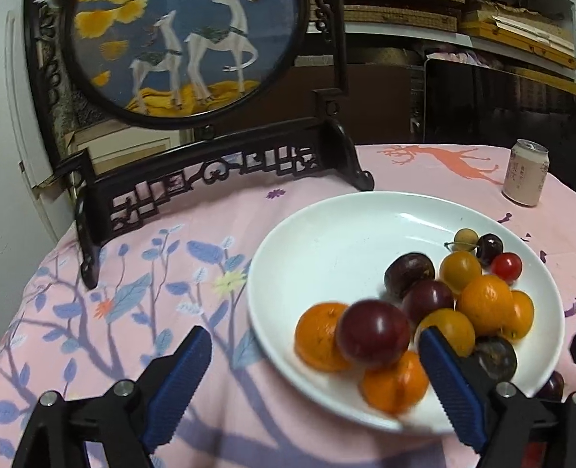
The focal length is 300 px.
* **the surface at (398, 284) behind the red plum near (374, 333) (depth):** 2.8 inches
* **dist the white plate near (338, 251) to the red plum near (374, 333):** 5.9 inches
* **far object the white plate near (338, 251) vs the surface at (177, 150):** The surface at (177, 150)
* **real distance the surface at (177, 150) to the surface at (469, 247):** 13.4 inches
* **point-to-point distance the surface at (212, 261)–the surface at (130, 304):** 3.7 inches
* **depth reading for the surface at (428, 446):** 4.9 inches
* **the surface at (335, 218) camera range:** 11.6 inches
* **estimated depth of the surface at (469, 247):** 9.5 inches
